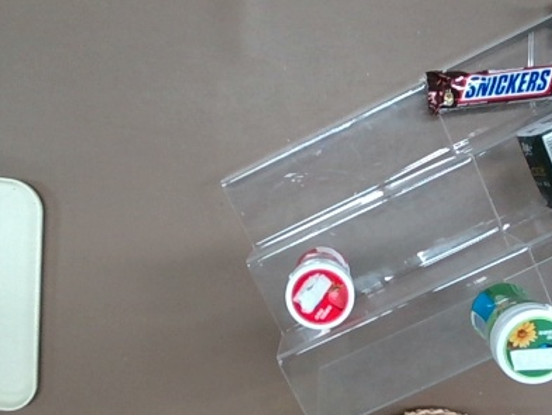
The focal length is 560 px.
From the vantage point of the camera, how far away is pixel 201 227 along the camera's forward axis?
59.6 cm

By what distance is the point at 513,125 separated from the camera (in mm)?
544

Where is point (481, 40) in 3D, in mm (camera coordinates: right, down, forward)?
(202, -165, 544)

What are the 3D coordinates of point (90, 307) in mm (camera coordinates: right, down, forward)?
(-198, 108, 620)

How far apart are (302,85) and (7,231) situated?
0.34 metres

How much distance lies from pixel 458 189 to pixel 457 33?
154mm

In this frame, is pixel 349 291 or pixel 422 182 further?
pixel 422 182

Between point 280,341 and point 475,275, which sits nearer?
point 475,275

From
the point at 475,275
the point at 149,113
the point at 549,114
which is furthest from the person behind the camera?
the point at 149,113

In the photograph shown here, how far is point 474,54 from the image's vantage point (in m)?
0.54

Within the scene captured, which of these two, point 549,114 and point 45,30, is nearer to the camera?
point 549,114

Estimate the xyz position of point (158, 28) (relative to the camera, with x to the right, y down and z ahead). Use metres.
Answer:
(-0.114, -0.175, 0.579)

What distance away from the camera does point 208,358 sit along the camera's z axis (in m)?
0.61

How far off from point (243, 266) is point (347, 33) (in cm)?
26.0

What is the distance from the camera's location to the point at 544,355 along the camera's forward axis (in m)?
0.33

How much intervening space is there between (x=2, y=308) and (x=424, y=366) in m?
0.45

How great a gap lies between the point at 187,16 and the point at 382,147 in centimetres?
23.1

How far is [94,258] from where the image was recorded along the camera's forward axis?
2.013 feet

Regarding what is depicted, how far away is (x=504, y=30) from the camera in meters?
0.54

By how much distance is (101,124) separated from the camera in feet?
1.96

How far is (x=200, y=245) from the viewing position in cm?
59.8

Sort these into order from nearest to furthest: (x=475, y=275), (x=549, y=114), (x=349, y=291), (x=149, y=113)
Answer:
(x=349, y=291) → (x=475, y=275) → (x=549, y=114) → (x=149, y=113)

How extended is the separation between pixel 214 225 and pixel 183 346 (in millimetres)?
139
